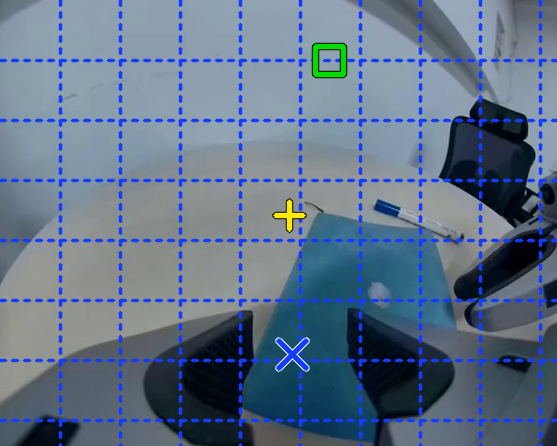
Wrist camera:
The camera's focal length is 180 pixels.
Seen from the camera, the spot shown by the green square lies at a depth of 21 inches.
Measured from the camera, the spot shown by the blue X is 4 inches away.
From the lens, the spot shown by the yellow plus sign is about 10 inches away.
